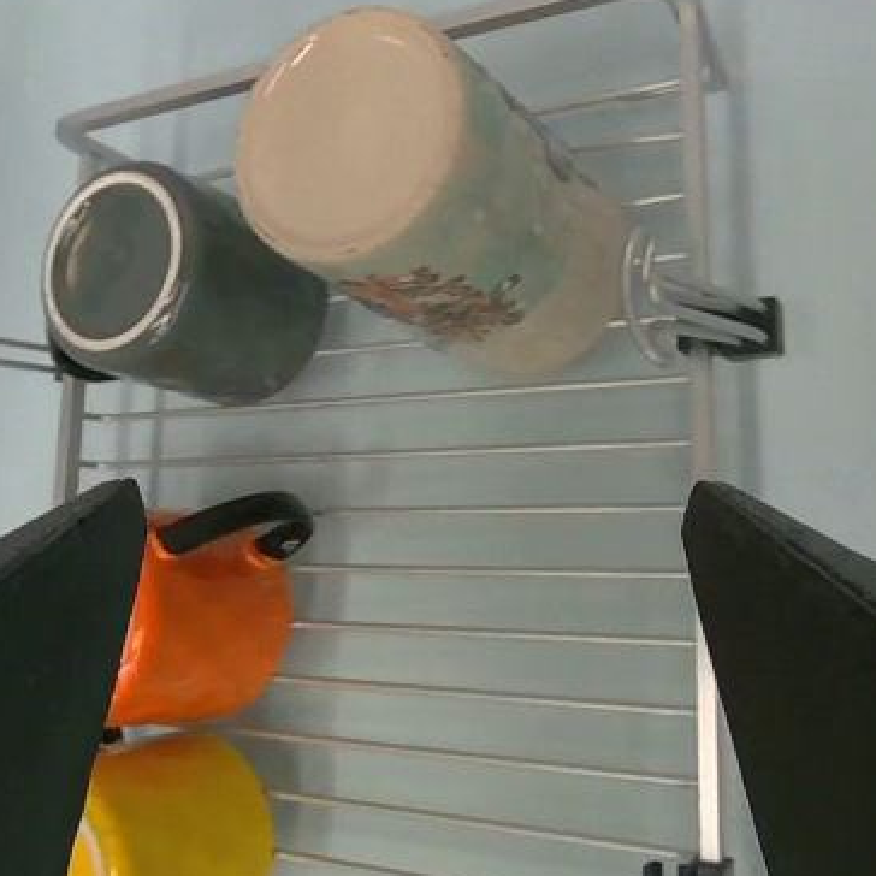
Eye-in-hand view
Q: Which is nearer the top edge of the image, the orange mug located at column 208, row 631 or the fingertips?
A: The fingertips
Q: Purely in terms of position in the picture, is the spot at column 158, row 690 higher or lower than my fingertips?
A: Lower
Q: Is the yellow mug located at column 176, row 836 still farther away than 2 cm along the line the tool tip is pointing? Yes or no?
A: No
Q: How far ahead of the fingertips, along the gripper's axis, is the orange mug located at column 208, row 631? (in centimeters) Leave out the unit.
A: 7
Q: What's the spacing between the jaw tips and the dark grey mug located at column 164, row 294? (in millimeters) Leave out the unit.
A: 222
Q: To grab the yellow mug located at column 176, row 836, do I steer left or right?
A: left
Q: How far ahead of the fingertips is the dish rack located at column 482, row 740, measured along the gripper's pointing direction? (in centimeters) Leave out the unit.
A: 6
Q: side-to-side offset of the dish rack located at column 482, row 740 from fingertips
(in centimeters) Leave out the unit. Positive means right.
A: +3
